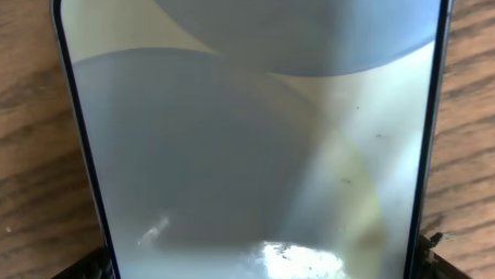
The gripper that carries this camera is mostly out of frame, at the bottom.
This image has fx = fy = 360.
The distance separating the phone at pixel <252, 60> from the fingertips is 6 cm.
